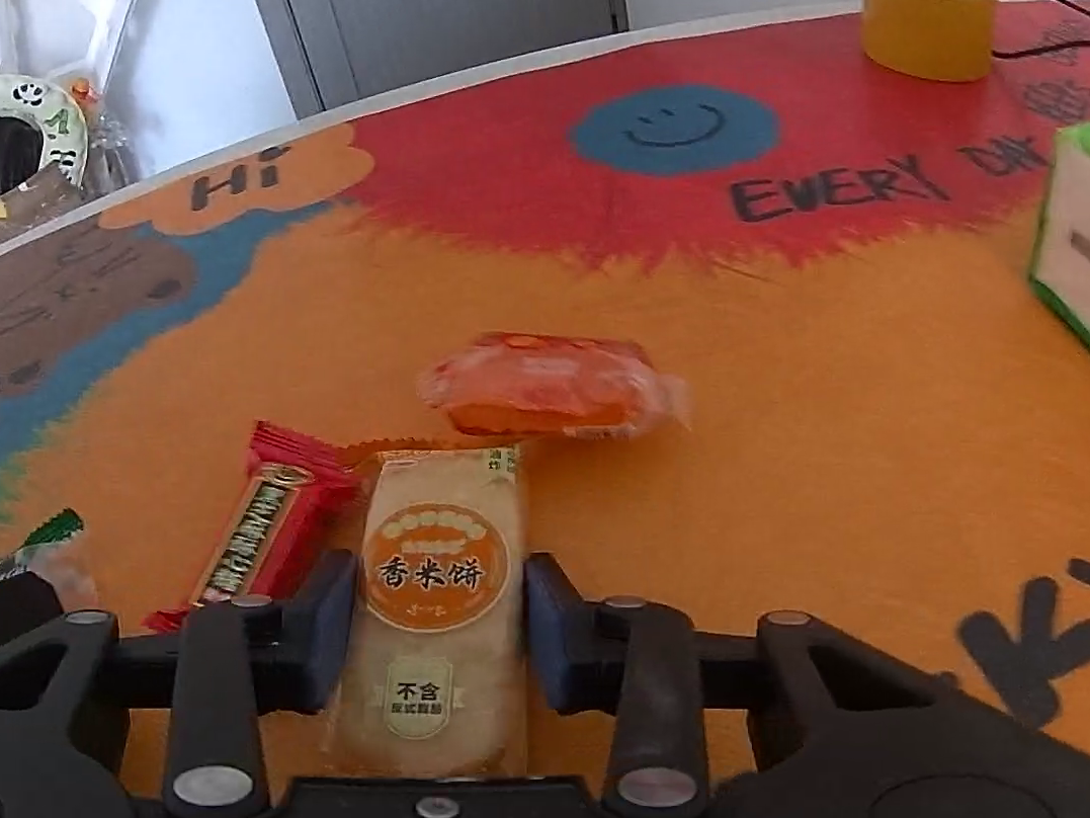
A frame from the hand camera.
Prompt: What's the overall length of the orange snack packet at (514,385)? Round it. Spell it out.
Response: three inches

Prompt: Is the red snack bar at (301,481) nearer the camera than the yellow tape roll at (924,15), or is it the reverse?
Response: the red snack bar

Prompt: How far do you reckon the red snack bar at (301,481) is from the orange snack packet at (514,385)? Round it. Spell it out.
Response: two inches

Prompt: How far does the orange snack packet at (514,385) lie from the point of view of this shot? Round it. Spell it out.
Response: seven inches

